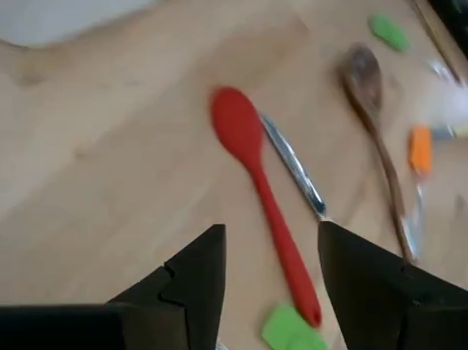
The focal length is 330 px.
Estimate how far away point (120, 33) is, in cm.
22.1
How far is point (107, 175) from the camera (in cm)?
19.3
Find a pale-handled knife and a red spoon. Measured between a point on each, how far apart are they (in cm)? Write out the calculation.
Pale-handled knife: at (284, 149), depth ~ 27.2 cm
Red spoon: at (235, 117), depth ~ 25.1 cm
Gap in the image plane ~ 4.7 cm
Depth gap = 27.2 - 25.1 = 2.1 cm
Distance = sqrt(gap in the image plane**2 + depth gap**2) = sqrt(4.7**2 + 2.1**2) = 5.1 cm
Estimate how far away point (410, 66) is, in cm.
42.0
